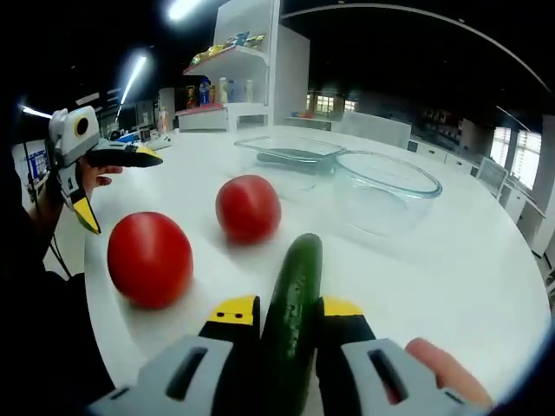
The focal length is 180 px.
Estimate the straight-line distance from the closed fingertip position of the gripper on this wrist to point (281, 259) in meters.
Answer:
0.04

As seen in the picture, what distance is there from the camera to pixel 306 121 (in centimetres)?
255.2

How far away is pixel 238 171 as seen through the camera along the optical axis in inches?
14.41

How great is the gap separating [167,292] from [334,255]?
14.8 centimetres

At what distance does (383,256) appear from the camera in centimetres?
16.7

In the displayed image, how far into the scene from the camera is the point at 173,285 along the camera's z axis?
0.322ft

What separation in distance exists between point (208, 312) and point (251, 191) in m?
0.11

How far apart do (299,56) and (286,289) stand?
3869 millimetres

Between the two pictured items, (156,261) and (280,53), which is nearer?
(156,261)

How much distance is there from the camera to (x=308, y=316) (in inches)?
3.41

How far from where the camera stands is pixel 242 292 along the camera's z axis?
5.17 inches

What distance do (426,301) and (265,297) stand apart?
144mm

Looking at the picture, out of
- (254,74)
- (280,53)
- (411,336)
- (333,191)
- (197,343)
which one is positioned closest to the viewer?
(197,343)

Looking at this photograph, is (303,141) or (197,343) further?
(303,141)

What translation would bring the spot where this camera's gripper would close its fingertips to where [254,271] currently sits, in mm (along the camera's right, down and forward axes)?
(-39, -1, 24)

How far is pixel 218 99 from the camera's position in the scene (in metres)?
0.91

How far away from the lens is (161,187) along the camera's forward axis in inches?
11.61

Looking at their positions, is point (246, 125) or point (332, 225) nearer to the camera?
point (332, 225)

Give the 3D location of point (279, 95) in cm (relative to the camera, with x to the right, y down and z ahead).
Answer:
(-10.7, -186.3, 260.2)

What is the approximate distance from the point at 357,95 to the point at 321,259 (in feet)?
12.88

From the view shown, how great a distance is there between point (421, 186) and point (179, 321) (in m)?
0.34

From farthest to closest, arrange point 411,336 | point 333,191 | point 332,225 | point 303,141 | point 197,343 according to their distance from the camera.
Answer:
point 303,141 → point 333,191 → point 332,225 → point 411,336 → point 197,343

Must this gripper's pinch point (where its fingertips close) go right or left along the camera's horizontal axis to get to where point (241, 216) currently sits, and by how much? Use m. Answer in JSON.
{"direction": "left", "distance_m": 0.050}

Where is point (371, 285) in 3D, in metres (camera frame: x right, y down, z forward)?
(0.074, 0.067, 0.137)

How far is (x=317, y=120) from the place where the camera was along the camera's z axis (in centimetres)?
245.6

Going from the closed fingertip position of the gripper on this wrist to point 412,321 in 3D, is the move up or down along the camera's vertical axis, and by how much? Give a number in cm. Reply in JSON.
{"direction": "down", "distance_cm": 3.5}

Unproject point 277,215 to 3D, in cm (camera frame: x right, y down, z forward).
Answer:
(-0.8, 0.6, 17.5)
